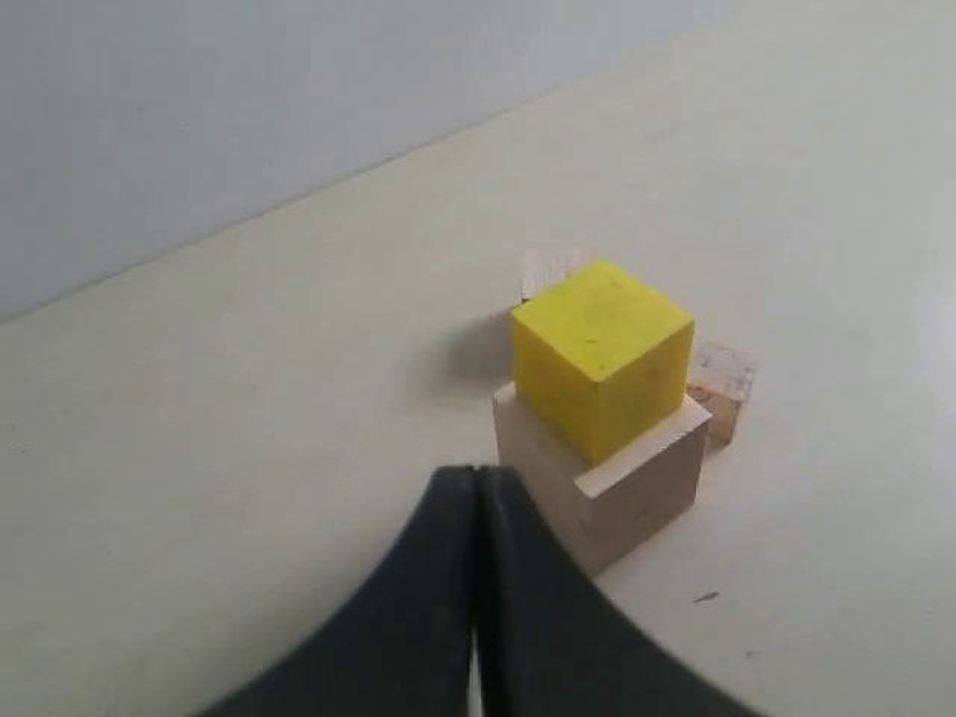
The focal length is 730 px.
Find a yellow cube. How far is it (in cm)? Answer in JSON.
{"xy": [602, 342], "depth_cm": 32.0}
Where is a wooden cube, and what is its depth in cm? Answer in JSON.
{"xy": [602, 508], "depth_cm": 34.7}
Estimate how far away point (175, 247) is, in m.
0.64
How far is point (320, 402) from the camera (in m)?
0.50
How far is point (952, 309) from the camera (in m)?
0.50
